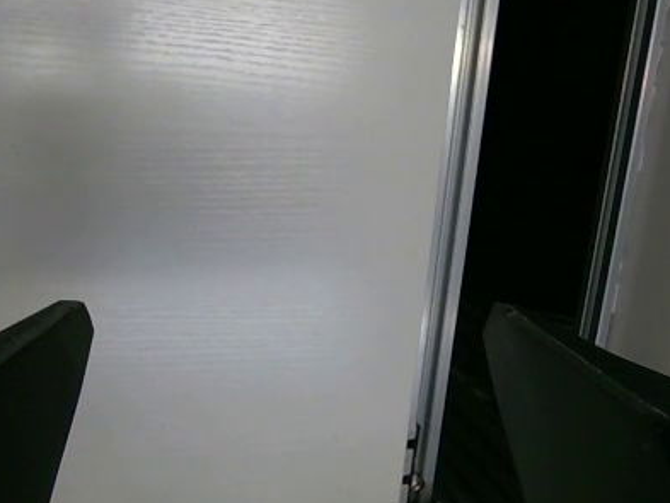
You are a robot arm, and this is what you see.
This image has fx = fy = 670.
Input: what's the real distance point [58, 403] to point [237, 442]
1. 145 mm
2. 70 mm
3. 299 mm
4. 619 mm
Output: 3. 299 mm
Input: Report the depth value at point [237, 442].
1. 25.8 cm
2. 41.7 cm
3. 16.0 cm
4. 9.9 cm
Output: 2. 41.7 cm
